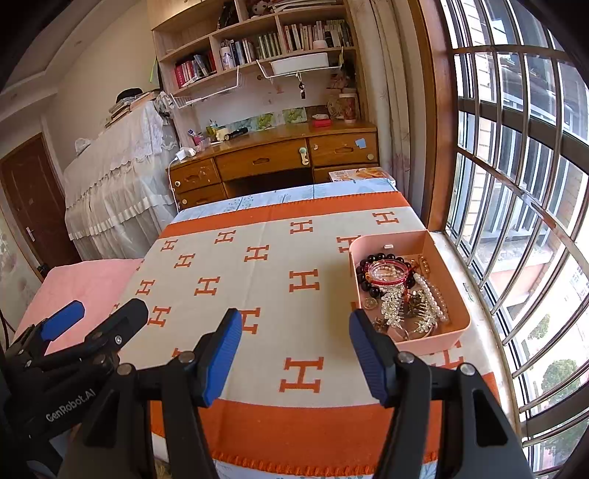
Could you estimate how far the surface at (306, 175) is from the camera?
=> 1118 mm
If I drew a straight line from the surface at (216, 111) to the surface at (306, 246), how long would it be?
=> 1504 mm
Which of the two, the surface at (219, 159) or the surface at (137, 268), is further from the camera?
=> the surface at (219, 159)
